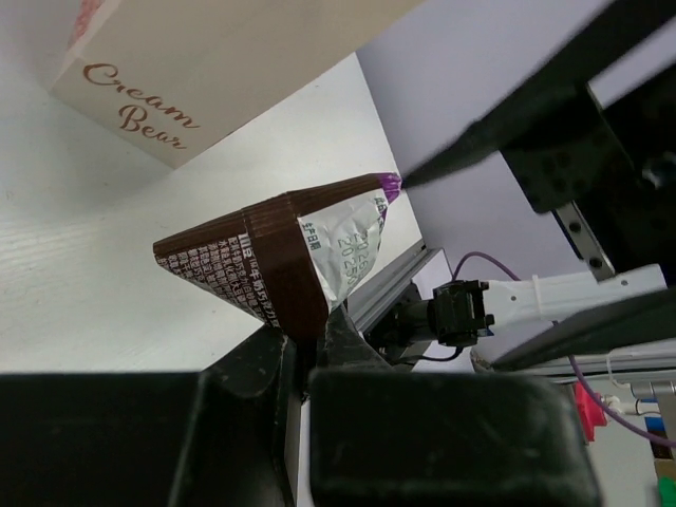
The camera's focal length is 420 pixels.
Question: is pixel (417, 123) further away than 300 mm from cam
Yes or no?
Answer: Yes

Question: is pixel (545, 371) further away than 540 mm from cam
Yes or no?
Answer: Yes

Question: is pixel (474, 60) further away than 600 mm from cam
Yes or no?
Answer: Yes

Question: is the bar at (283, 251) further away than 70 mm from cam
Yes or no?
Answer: Yes

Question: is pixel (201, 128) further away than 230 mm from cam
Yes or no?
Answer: Yes

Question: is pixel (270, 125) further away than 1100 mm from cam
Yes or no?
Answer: No

